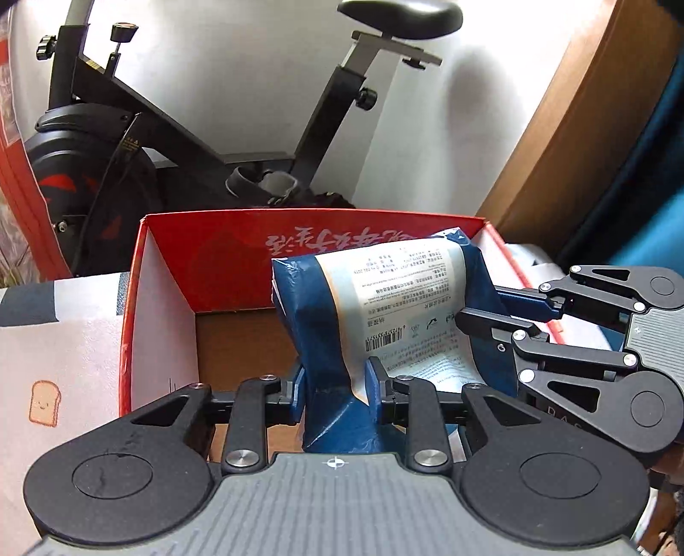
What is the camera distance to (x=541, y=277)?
48.6cm

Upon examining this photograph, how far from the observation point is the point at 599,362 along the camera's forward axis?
0.104 meters

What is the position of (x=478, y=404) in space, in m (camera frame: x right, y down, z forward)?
(0.041, 0.033, 0.082)

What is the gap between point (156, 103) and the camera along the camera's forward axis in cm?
68.9

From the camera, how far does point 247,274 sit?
26.1 centimetres

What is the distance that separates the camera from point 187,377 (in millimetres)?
220

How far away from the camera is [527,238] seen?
609 millimetres

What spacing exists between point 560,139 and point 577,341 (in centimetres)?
33.9

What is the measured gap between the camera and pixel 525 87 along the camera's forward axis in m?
0.426

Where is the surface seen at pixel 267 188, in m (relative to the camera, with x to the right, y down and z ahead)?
(-0.126, -0.181, 0.554)

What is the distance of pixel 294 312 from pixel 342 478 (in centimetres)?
9.3

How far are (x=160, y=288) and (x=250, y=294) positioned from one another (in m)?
0.090

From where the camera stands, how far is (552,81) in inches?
14.17

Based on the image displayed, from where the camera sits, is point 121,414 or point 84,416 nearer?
point 121,414

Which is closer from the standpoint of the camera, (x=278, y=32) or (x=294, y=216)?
(x=294, y=216)

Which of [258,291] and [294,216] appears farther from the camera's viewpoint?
[258,291]

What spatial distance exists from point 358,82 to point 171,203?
0.513 meters

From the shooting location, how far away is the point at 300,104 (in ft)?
2.754

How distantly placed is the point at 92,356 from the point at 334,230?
261 millimetres

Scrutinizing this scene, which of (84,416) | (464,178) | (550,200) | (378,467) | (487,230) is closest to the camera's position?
(378,467)

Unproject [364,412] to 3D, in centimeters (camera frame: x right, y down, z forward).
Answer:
(1.4, 6.3, 15.3)

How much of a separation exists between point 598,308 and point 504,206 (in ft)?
1.507

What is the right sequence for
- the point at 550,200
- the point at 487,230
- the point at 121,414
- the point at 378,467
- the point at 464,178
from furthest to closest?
the point at 464,178 > the point at 550,200 > the point at 487,230 > the point at 121,414 > the point at 378,467
